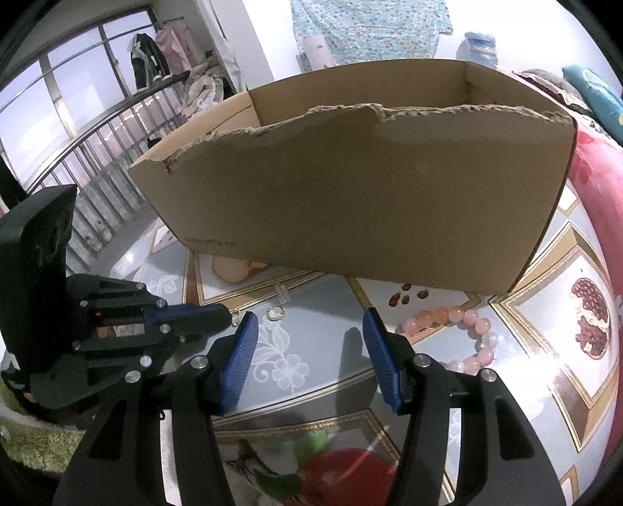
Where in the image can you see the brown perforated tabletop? I can't tell, because I don't see any brown perforated tabletop.
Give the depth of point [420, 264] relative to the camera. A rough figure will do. 12cm
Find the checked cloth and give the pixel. No checked cloth in view, so I can't say.
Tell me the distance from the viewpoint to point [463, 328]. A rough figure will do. 11cm
